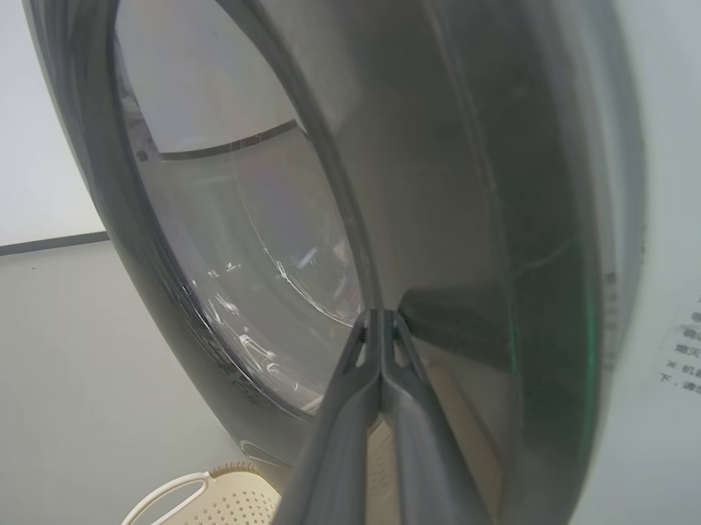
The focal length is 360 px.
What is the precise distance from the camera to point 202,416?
0.692 meters

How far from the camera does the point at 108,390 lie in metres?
0.775

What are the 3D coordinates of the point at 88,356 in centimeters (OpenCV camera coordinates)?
(-64.0, 23.1, 87.9)

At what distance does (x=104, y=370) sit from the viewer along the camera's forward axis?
2.730 feet

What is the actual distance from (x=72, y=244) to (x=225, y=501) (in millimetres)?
1475

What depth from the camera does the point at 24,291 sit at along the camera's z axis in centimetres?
120.8

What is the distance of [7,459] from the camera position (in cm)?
64.1

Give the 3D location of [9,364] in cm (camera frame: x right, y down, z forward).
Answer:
(-84.0, 25.3, 87.5)

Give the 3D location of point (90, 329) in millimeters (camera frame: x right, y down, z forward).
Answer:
(-702, 181, 974)

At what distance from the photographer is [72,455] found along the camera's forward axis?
2.099 ft

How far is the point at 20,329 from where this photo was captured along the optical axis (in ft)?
3.309

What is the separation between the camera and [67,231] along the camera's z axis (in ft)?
4.605

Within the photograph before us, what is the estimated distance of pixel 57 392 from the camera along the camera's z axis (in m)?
0.781
